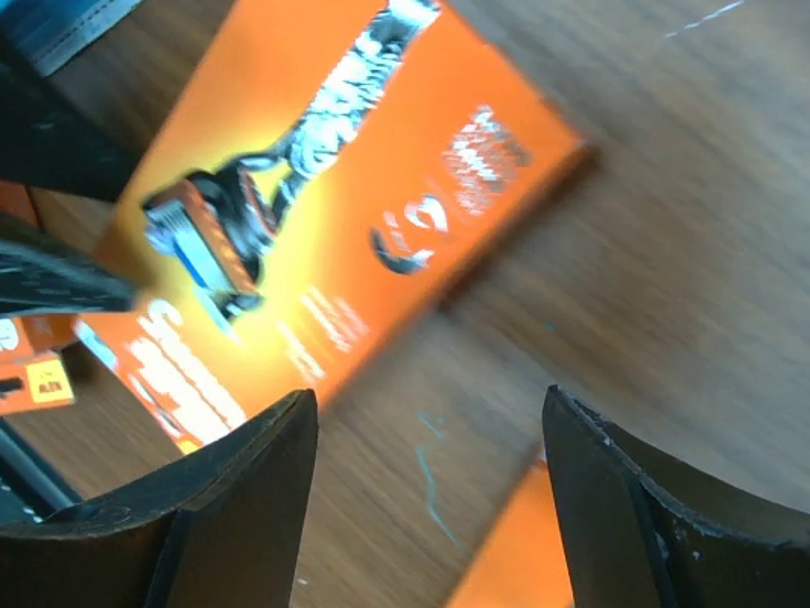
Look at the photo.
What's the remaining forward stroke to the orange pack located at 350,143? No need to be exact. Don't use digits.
Seven centimetres.

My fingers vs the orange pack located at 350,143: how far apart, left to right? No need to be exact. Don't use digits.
Left by two centimetres.

